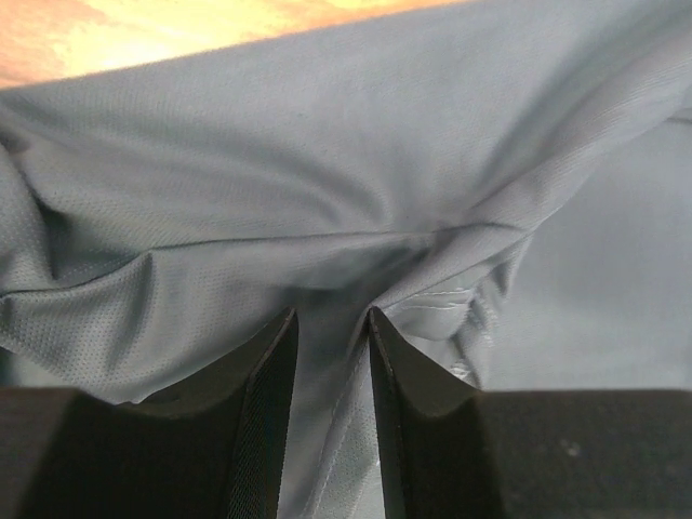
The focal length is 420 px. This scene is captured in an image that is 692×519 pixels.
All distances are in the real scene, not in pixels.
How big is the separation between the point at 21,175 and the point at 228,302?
0.226ft

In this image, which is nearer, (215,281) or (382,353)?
(382,353)

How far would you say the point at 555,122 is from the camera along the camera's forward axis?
152mm

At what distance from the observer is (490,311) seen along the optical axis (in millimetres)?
175

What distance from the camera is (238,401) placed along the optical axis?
74mm

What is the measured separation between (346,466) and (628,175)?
0.558ft

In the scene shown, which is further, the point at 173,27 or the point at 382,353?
the point at 173,27

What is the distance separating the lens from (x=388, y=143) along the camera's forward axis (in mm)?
149

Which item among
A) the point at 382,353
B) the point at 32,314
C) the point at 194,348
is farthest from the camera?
the point at 194,348

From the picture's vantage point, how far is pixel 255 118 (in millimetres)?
134

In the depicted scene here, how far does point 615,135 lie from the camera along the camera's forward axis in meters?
0.139

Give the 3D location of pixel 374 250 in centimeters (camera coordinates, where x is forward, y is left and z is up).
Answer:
(15.7, -1.0, 0.5)

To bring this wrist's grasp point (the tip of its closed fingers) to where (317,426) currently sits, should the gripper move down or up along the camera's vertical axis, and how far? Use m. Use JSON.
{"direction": "down", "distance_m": 0.047}

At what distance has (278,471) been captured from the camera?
0.110 metres

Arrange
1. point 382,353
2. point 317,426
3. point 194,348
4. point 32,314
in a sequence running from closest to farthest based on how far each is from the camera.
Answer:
point 382,353
point 32,314
point 194,348
point 317,426

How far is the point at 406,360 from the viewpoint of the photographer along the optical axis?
0.095 meters

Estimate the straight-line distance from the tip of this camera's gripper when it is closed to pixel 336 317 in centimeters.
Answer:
1.4

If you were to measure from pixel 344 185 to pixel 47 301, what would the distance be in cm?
9.9

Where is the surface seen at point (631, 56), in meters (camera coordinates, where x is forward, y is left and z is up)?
(0.147, -0.099, 0.073)

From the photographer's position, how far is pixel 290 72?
136 mm

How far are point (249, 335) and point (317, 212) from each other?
0.051 meters

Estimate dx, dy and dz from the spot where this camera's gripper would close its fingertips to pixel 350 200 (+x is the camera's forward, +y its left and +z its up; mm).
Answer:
(2, -7, 42)

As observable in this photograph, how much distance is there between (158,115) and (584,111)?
5.56 inches

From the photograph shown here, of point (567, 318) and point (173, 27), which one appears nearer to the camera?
point (173, 27)

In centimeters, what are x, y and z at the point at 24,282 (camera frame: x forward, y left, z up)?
(12.0, 9.3, -0.5)

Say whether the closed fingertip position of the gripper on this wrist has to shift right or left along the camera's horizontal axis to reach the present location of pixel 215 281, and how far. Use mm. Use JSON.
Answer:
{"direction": "left", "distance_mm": 39}

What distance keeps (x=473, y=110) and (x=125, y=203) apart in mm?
121
